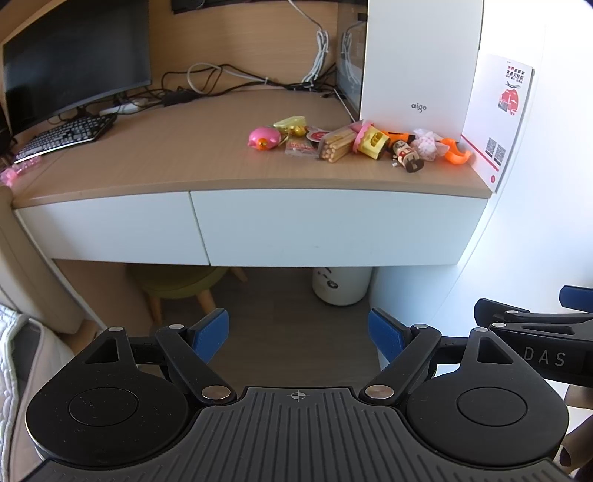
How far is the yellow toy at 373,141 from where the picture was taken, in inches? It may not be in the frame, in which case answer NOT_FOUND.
15.5 inches.
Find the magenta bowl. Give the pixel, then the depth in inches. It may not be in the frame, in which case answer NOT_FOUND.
NOT_FOUND
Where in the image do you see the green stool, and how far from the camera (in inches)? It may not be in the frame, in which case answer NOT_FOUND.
182,286, 33.0 inches
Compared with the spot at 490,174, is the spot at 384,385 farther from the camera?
Nope.
